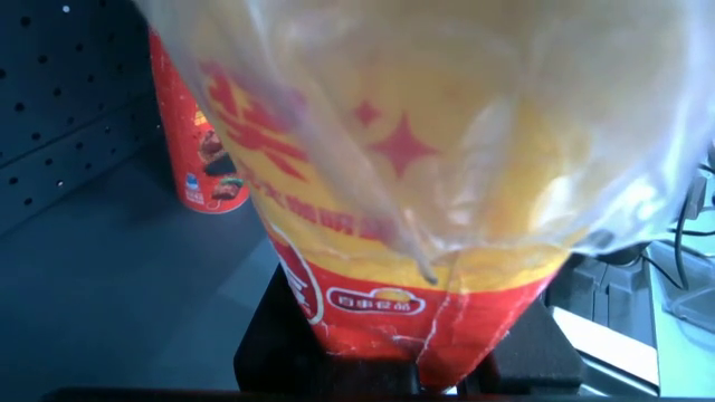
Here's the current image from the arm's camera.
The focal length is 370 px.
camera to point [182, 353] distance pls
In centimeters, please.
25.2 centimeters

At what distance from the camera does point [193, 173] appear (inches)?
11.5 inches

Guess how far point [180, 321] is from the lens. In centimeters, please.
26.5 centimeters

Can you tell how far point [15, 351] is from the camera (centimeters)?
22.5 centimeters

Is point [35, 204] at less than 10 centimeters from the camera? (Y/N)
N

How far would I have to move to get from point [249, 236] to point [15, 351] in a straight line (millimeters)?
167 millimeters

